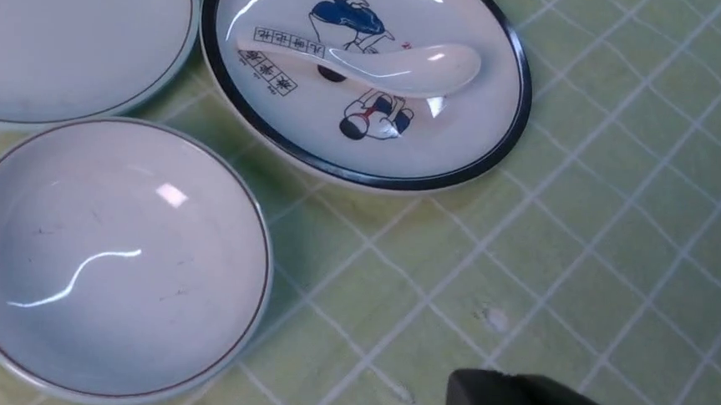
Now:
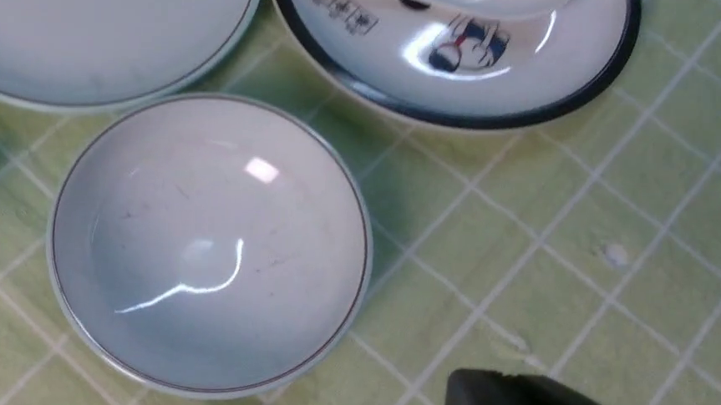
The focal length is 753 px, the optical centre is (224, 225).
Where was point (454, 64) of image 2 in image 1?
[362, 132]
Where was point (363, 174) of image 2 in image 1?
[271, 220]
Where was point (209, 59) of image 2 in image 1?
[135, 98]
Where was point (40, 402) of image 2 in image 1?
out of view
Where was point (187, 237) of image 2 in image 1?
[95, 261]
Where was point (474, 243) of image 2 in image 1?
[369, 295]
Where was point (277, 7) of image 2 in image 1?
[206, 58]
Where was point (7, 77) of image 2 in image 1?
out of view
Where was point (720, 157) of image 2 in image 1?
[594, 242]
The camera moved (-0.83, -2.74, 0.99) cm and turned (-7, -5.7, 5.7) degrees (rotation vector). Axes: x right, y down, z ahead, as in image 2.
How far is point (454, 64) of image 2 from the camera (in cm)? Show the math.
Match in image 1: (362, 132)
Lens distortion: small
Corrected for the turn = (362, 132) rotated by (7, 5.7, -5.7) degrees = (430, 16)
Disparity in y = 16 - 64 = -48 px
Pixels from centre = 16 - 225 = -209 px
Depth = (focal length × move down - pixels from centre × move ahead) / disparity = (753 × (-2.74) - (-209) × 0.99) / (-48) = (-2063.22 - (-206.91)) / (-48) = -1856.31 / (-48) = 38.7 cm
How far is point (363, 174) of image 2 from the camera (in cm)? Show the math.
Match in image 1: (271, 220)
Lens distortion: small
Corrected for the turn = (271, 220) rotated by (7, 5.7, -5.7) degrees = (342, 118)
Disparity in y = 118 - 174 = -56 px
Pixels from centre = 118 - 225 = -107 px
Depth = (focal length × move down - pixels from centre × move ahead) / disparity = (753 × (-2.74) - (-107) × 0.99) / (-56) = (-2063.22 - (-105.93)) / (-56) = -1957.29 / (-56) = 35.0 cm
